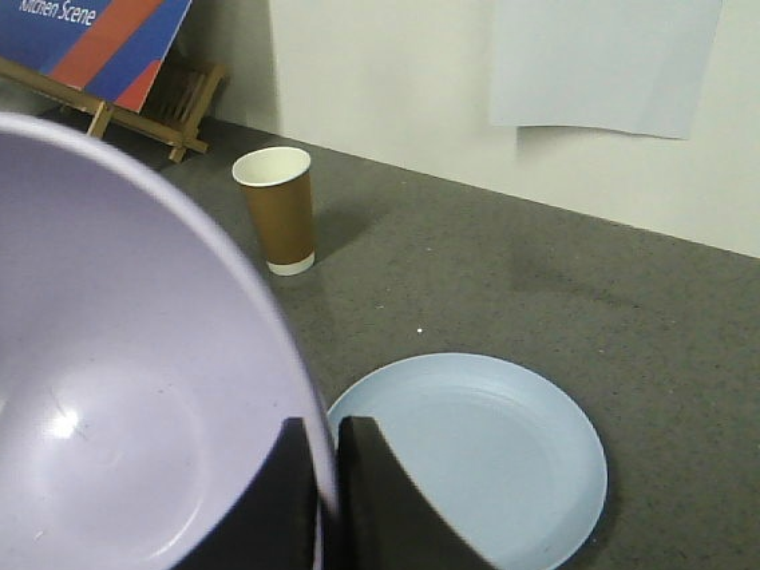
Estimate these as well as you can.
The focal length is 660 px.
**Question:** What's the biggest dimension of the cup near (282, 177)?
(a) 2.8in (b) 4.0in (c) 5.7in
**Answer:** c

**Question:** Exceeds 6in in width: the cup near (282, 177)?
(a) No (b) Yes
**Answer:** a

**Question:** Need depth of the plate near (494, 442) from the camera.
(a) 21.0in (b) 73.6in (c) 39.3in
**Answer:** a

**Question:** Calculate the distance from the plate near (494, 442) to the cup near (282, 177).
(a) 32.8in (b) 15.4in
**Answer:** b

